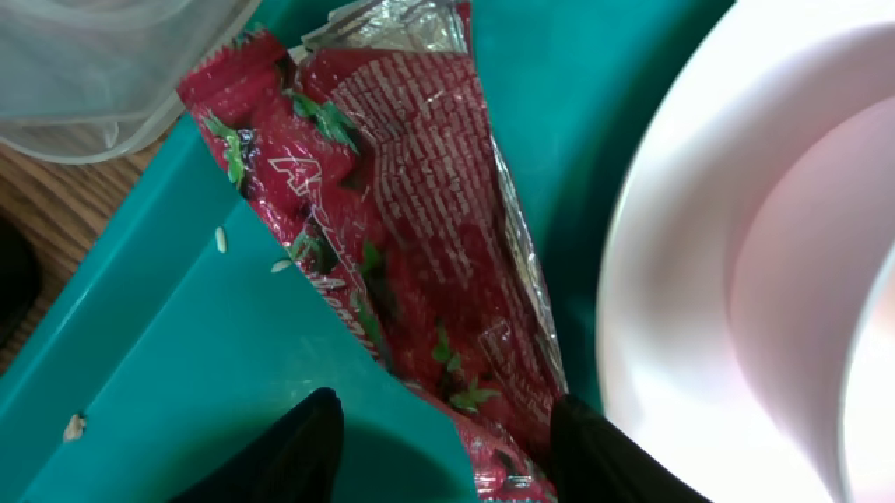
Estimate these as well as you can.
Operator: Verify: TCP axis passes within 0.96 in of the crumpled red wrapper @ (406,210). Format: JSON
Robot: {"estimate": false}
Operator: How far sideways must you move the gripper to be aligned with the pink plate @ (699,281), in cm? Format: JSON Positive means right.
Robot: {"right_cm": 6.4}
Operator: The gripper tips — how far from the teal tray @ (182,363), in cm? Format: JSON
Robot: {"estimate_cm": 7.6}
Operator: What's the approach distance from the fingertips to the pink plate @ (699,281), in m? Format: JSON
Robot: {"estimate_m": 0.029}
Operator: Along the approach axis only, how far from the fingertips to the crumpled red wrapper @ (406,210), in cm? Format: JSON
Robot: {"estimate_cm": 0.5}
